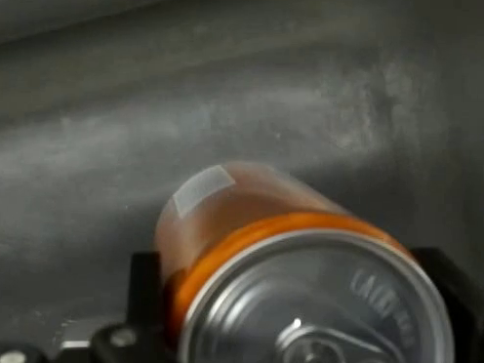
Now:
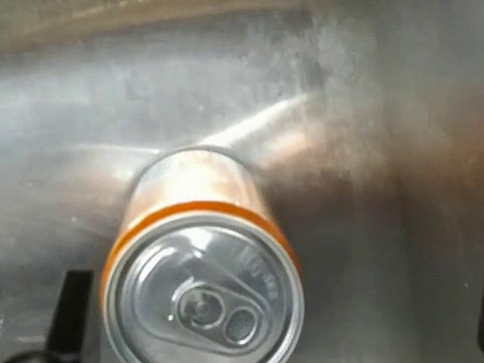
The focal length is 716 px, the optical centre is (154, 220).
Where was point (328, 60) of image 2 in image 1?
[395, 91]
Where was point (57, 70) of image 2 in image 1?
[148, 106]
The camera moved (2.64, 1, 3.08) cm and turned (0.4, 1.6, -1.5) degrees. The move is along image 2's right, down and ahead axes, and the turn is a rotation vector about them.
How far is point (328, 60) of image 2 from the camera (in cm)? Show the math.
Same point in image 1: (395, 91)
Lens distortion: small
With the camera's turn undone = (395, 91) rotated by (-0.4, -1.6, 1.5) degrees = (376, 103)
Shift in x = 376 - 328 = 48 px
Pixels from centre = 376 - 154 = 222 px
Depth = (focal length * move right - pixels from centre * move ahead) / shift = (716 * 2.64 - 222 * 3.08) / 48 = (1890.24 - 683.76) / 48 = 1206.48 / 48 = 25.1 cm
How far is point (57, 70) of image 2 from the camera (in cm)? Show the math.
Same point in image 1: (148, 106)
Lens distortion: small
With the camera's turn undone = (148, 106) rotated by (-0.4, -1.6, 1.5) degrees = (131, 111)
Shift in x = 131 - 57 = 74 px
Pixels from centre = 131 - 154 = -23 px
Depth = (focal length * move right - pixels from centre * move ahead) / shift = (716 * 2.64 - (-23) * 3.08) / 74 = (1890.24 - (-70.84)) / 74 = 1961.08 / 74 = 26.5 cm
